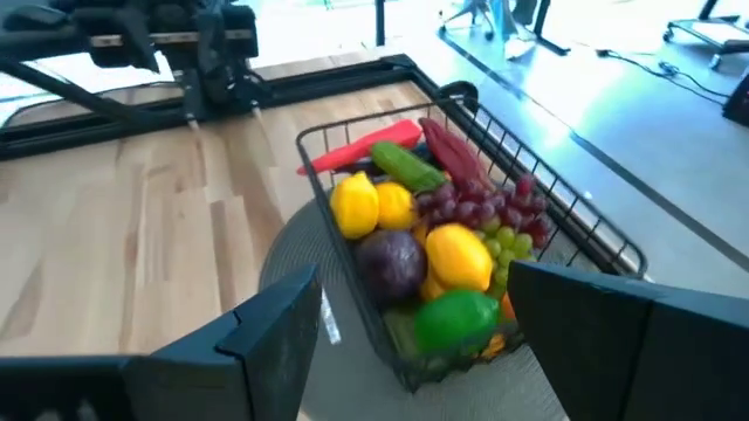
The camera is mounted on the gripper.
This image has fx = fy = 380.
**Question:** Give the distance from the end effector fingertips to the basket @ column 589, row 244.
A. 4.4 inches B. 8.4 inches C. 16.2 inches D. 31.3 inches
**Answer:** C

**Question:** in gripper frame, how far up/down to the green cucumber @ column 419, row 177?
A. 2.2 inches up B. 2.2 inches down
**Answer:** B

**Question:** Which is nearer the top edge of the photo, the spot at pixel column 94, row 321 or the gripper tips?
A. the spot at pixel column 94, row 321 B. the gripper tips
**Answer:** B

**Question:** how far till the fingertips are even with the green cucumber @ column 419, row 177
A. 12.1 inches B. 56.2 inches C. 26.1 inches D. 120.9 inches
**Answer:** A

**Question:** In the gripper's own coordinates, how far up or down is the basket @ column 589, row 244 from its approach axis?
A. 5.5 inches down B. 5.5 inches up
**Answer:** A

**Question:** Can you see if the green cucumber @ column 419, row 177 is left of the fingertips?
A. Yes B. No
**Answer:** B

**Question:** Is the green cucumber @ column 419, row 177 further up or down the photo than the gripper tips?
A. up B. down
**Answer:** A

